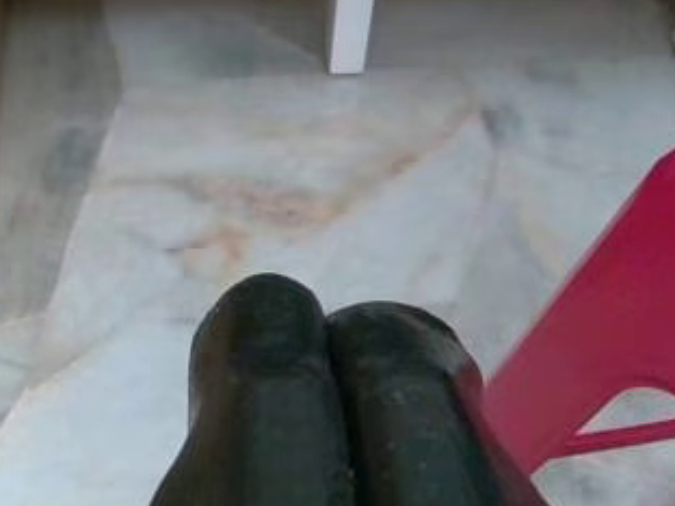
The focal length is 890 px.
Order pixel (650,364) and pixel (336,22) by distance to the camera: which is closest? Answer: pixel (650,364)
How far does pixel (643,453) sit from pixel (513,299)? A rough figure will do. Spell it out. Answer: seventeen centimetres
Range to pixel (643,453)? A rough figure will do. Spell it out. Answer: seventy centimetres
